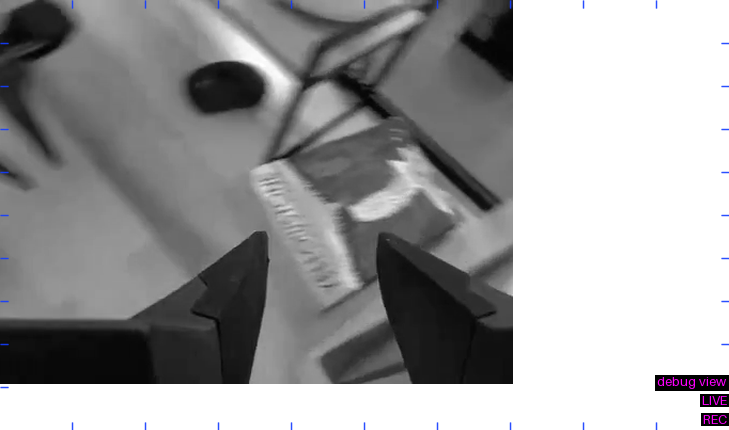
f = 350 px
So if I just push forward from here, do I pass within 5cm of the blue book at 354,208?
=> no
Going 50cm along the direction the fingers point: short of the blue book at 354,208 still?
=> no
